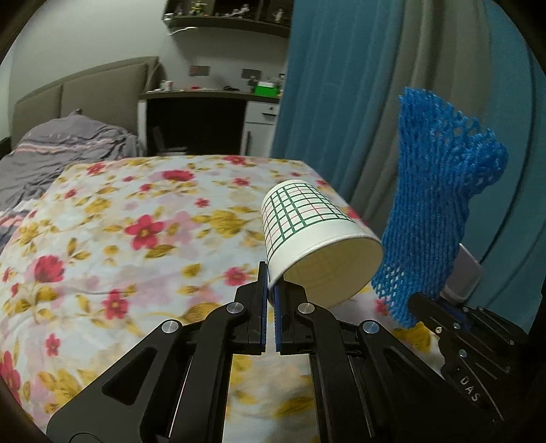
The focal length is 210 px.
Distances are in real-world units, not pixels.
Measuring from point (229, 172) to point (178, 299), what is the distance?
0.35 metres

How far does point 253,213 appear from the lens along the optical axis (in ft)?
1.20

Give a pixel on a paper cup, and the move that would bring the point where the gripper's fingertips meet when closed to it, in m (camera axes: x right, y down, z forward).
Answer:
[315, 238], offset (0.022, -0.025, -0.035)

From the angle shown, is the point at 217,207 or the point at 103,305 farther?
the point at 217,207

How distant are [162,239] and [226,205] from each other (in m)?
0.13

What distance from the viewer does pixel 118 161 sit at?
0.47 metres

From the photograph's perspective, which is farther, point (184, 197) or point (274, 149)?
point (274, 149)

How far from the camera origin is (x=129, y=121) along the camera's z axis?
1120 millimetres

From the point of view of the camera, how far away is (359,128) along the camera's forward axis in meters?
0.56

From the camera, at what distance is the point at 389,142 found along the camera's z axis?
0.47 metres

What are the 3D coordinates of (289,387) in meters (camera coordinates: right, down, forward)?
(0.018, 0.160, 0.144)

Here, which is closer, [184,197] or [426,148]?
[426,148]

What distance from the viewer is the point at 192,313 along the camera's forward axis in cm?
19.5

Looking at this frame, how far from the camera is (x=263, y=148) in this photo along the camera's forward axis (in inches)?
53.61

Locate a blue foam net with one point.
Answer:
[440, 217]

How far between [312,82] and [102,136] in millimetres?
1299

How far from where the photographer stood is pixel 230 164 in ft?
1.74

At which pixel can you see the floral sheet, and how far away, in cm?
(135,238), 26.2 cm

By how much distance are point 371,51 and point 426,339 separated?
740 mm

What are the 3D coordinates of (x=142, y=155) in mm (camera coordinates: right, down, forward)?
(-808, -389, 1089)
